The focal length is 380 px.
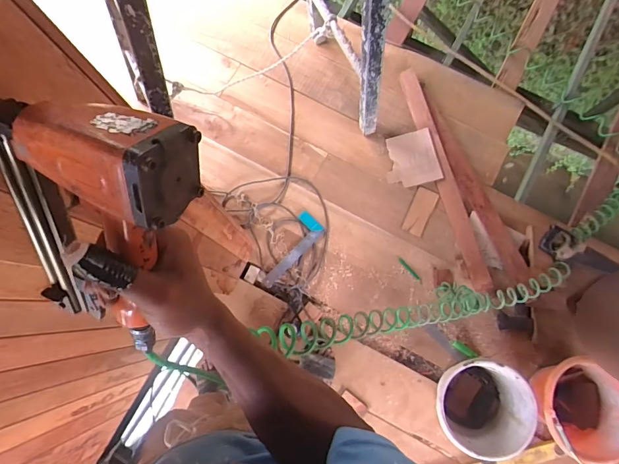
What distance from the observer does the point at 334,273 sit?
54.46 inches

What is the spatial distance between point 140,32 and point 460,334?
126.2 centimetres

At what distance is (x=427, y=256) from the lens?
1376 mm

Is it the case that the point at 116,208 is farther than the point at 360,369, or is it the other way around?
the point at 360,369

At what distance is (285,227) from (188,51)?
0.854 m

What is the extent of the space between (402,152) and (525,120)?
101.8 cm

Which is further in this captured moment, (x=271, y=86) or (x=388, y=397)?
(x=271, y=86)

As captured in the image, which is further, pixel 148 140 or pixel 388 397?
pixel 388 397

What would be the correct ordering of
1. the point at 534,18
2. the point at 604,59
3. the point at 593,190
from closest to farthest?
the point at 593,190 < the point at 534,18 < the point at 604,59

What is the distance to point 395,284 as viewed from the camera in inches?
52.96

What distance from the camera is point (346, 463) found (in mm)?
324

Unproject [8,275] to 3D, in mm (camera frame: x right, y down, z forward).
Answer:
(-425, 62, 534)

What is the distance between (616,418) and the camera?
102.1 cm

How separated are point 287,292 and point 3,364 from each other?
866 mm

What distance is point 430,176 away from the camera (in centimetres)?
137.2

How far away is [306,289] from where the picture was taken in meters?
1.380

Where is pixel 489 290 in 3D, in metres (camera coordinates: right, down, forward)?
(0.580, 0.190, 1.217)

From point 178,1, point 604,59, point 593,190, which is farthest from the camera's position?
point 604,59

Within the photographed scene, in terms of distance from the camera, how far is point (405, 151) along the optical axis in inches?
55.61

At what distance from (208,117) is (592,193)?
135.4 cm

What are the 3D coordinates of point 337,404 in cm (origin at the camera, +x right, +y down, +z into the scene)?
(2.8, 17.4, 38.2)

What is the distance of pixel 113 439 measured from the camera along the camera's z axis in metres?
1.313

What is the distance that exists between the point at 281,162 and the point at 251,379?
46.07 inches
